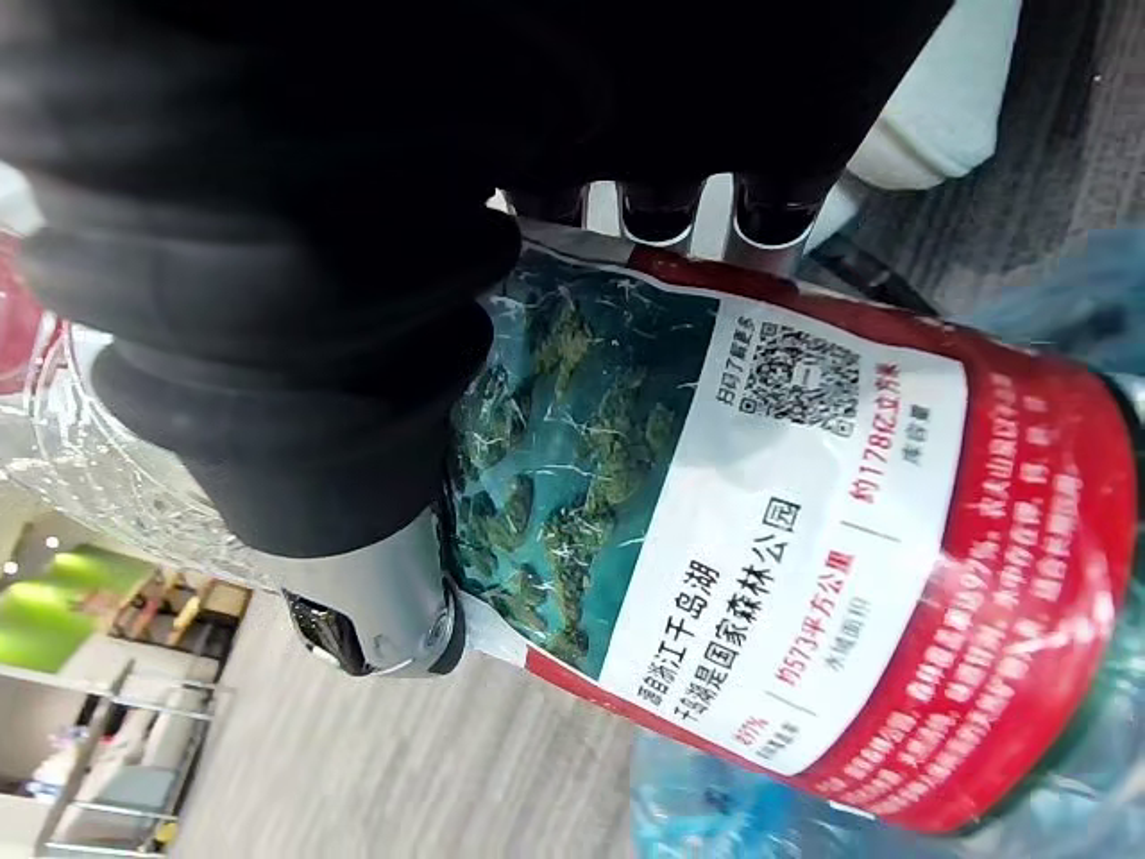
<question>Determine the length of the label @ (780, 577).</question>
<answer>I'd say 6.4 centimeters.</answer>
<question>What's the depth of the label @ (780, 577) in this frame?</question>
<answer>Depth: 7.4 centimeters.</answer>
